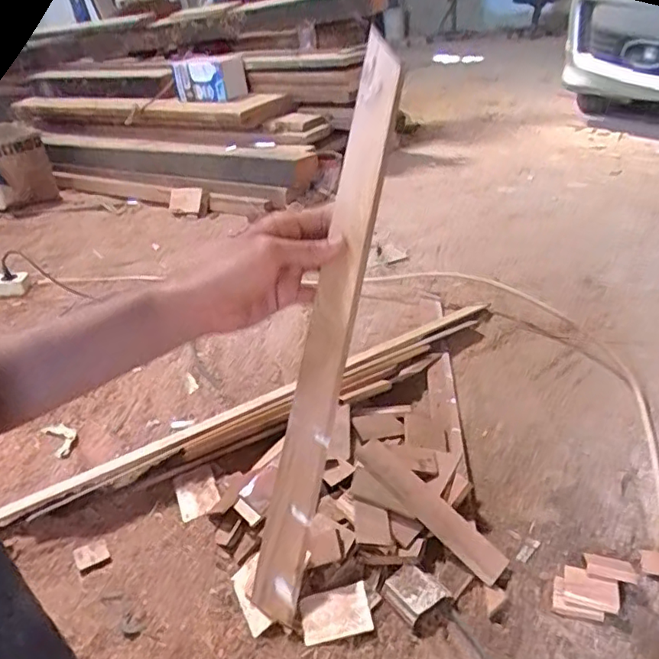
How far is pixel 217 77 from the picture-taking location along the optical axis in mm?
1983

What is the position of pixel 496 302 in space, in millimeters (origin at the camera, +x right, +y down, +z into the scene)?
(283, -46, 945)

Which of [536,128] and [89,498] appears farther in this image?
[536,128]

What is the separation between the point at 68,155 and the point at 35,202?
1.007 feet

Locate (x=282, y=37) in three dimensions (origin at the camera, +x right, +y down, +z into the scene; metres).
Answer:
(-0.187, -1.162, 2.224)

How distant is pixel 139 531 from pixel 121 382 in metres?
0.323

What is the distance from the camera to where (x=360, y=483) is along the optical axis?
2.064 feet

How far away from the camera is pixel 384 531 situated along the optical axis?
1.931 ft

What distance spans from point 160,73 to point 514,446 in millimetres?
2041

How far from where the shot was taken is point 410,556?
584mm

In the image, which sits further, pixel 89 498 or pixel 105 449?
pixel 105 449

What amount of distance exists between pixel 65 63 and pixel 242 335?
2111 millimetres

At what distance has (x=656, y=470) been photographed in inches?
25.17

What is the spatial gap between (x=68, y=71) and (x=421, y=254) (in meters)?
1.986

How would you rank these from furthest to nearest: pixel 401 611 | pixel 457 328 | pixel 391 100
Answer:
pixel 457 328 → pixel 401 611 → pixel 391 100

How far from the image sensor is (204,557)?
0.632 meters

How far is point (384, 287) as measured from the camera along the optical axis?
3.606 feet

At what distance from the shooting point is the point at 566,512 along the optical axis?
633mm

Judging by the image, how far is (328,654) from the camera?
0.528 m

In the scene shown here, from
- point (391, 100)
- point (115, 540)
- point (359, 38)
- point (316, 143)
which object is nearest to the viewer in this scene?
point (391, 100)

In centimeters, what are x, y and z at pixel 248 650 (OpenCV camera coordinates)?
(-7.9, 31.1, 54.2)

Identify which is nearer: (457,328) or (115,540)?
(115,540)

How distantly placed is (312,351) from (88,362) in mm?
174
